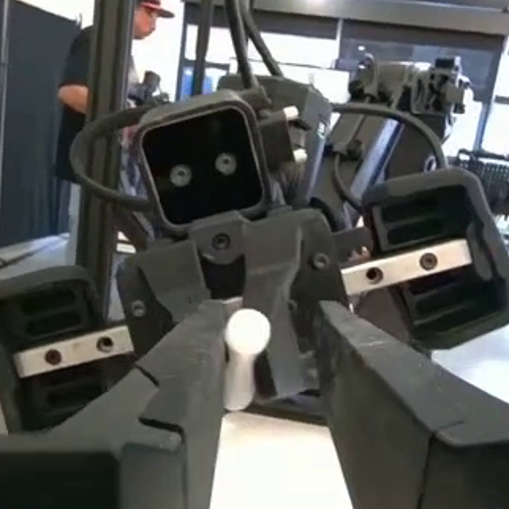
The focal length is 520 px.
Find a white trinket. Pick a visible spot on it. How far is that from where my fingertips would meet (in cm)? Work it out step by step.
Where the fingertips would meet: at (282, 329), depth ~ 10.9 cm
White trinket: at (247, 339), depth ~ 10.5 cm
Forward = object depth - fingertip depth = 10.5 - 10.9 = -0.4 cm
Right of the fingertips ~ -0.7 cm
Down from the fingertips ~ 0.1 cm
Straight-line distance = sqrt(forward**2 + right**2 + down**2) = sqrt((-0.4)**2 + (-0.7)**2 + 0.1**2) = 0.8 cm
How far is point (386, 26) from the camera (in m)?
4.406
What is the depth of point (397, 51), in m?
4.410
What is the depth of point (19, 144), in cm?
338.4
